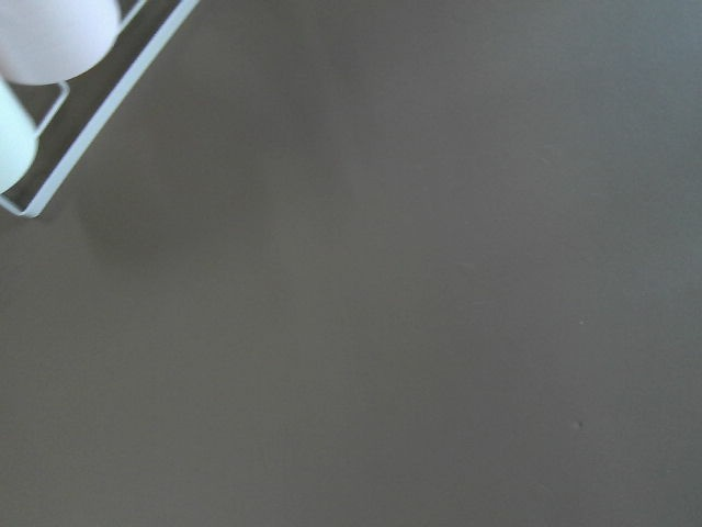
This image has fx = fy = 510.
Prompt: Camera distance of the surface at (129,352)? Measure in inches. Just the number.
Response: 14

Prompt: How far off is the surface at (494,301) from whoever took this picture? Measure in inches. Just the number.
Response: 15

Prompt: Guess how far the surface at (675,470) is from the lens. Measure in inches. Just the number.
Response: 15

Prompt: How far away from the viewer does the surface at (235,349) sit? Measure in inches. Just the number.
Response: 14

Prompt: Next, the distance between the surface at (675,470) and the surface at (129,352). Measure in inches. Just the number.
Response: 16

